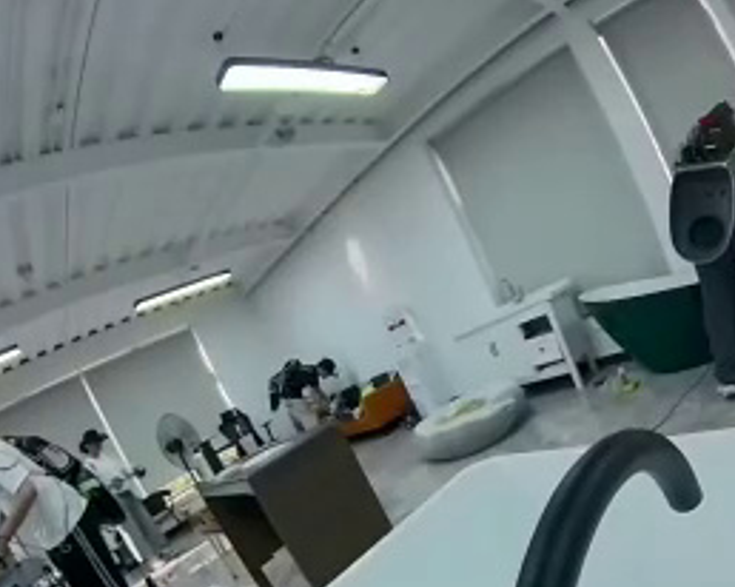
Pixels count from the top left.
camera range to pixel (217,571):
2737 millimeters
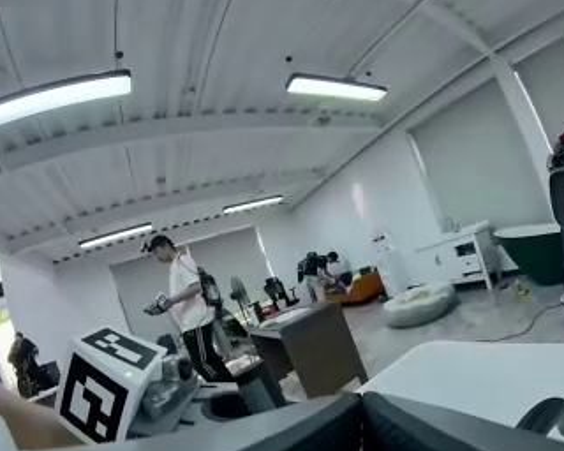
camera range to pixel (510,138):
2433 millimeters
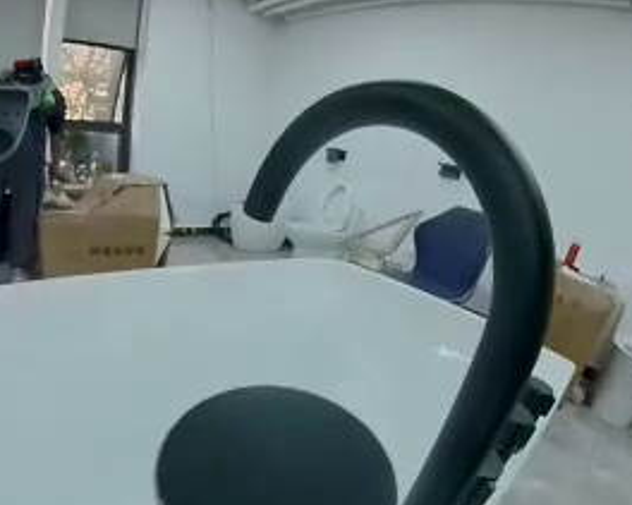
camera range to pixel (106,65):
3013 millimeters
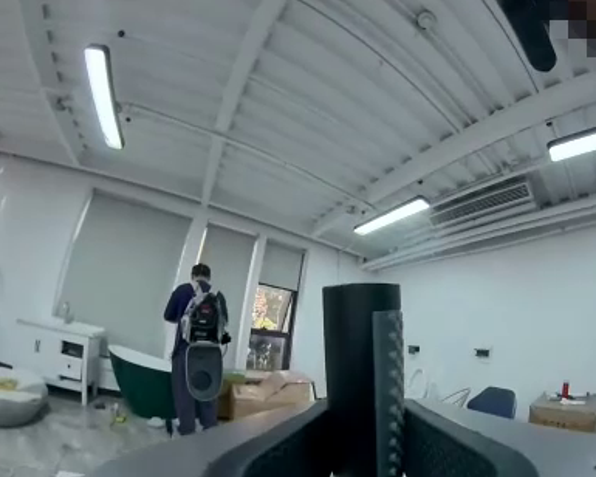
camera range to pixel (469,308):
2427 millimeters
